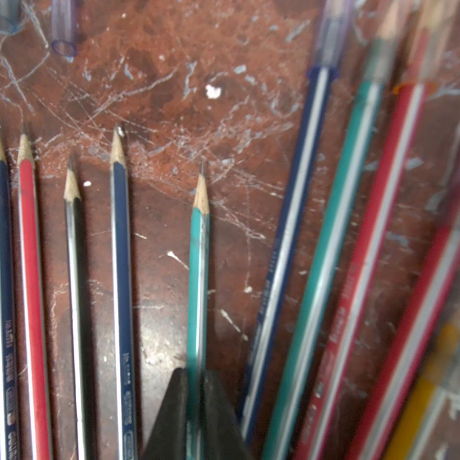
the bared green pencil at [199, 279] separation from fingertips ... 3.5 cm
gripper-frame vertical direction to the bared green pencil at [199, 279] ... up
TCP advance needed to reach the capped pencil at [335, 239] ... 1.2 cm
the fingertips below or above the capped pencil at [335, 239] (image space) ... below
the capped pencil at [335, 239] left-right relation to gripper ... right
